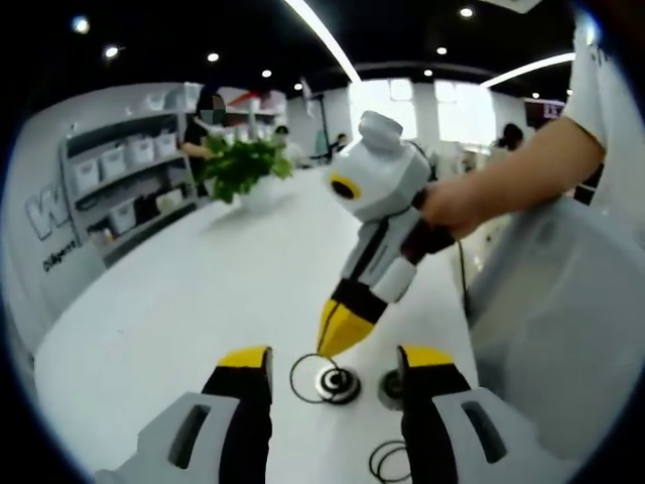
Is the spot at pixel (192, 295) nearer the camera than the spot at pixel (400, 87) is? Yes.
Is the spot at pixel (269, 92) nearer the camera than the spot at pixel (164, 327) is? No.
Is the spot at pixel (265, 303) nearer the camera than the spot at pixel (466, 151) is? Yes.
In this picture, how far from the camera is the spot at pixel (263, 214)? About 736 millimeters.
